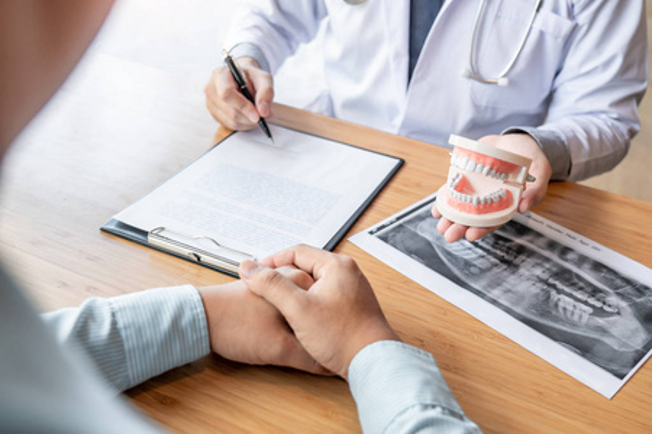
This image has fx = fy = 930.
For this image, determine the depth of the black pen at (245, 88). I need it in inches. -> 44.7 in
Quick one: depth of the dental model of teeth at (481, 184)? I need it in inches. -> 37.5 in
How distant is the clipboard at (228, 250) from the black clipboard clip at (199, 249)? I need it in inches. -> 1.1 in
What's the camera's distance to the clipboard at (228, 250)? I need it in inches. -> 36.1 in
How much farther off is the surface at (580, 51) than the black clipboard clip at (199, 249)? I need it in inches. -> 10.7 in
